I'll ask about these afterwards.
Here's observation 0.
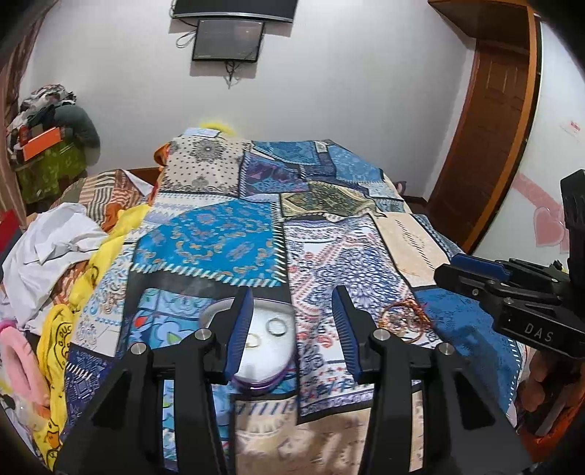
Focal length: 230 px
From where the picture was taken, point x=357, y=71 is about 1238mm away.
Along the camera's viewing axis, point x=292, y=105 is 1334mm out.
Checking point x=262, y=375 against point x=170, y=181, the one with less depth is point x=262, y=375.
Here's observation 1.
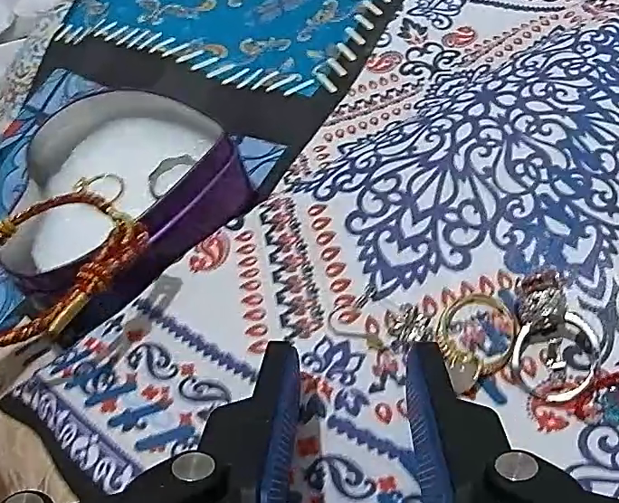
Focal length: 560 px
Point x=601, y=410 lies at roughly 109mm from the camera.
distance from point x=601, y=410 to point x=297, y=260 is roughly 91mm
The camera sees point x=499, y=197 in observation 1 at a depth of 149mm.
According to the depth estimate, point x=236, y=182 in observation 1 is 210mm from the camera.
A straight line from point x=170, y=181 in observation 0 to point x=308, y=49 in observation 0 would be 1271mm long.
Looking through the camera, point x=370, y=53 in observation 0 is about 1150mm away.
